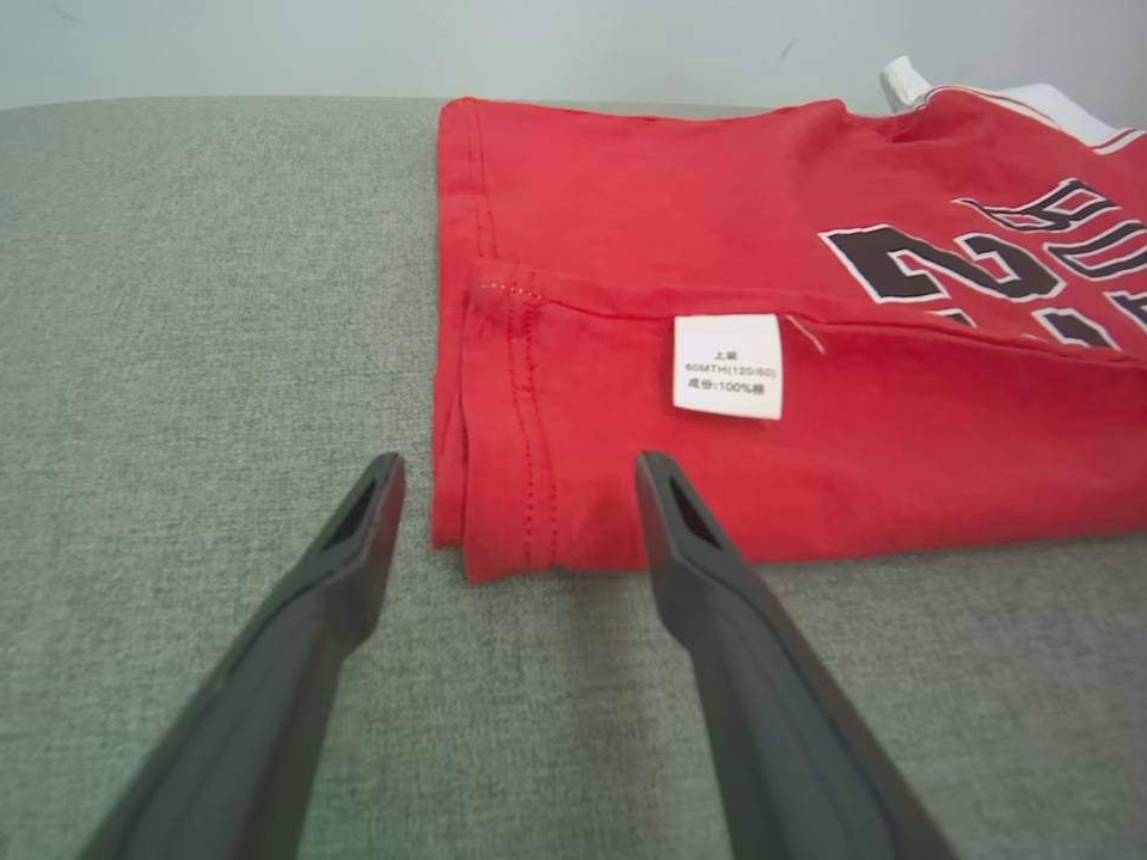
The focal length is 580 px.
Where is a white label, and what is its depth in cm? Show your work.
Position in the image: (728, 350)
Edges: (674, 366), (781, 366)
Size in pixels = 781 - 674 = 107 px
Physical size ≈ 2.5 cm
Distance = focal length × physical size / size in pixels = 580 × 2.5 / 107 = 13.6 cm
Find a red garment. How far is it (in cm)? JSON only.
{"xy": [967, 434], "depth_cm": 14.2}
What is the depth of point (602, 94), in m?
0.48
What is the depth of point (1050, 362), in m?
0.15
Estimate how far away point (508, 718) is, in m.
0.11
